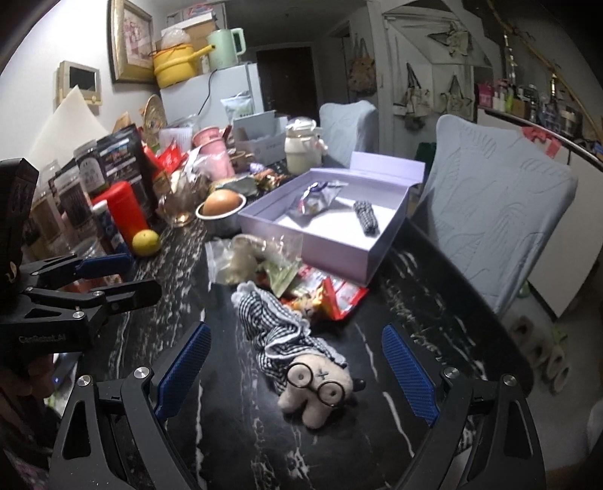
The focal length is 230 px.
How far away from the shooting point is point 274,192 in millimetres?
420

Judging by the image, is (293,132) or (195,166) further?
(293,132)

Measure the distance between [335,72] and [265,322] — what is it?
3647mm

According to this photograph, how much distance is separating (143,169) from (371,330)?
1.916 feet

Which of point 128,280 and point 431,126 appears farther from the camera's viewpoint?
point 431,126

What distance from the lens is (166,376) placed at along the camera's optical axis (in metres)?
0.069

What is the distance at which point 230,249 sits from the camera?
31.6 cm

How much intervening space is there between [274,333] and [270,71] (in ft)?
13.377

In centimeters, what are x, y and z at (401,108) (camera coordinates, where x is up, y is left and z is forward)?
(130.9, -91.7, 158.2)

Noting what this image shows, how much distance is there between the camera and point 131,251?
0.393 meters

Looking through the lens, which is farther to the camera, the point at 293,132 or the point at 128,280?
the point at 293,132

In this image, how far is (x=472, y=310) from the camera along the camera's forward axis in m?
0.227

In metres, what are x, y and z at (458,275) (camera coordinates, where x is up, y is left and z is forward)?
(-0.026, -0.233, 0.276)

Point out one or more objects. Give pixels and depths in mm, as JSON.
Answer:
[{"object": "open lilac box", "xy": [332, 241], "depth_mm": 275}, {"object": "foil packet", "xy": [314, 199], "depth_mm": 419}, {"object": "checked fabric roll", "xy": [365, 216], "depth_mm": 369}, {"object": "soft doll", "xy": [301, 350], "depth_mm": 174}, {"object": "black marble table", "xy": [377, 433], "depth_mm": 150}]

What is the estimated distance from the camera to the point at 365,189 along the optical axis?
43.7cm

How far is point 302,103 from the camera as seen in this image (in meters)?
3.243

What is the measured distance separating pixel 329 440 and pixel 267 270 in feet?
0.689

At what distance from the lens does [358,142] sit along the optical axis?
610 millimetres
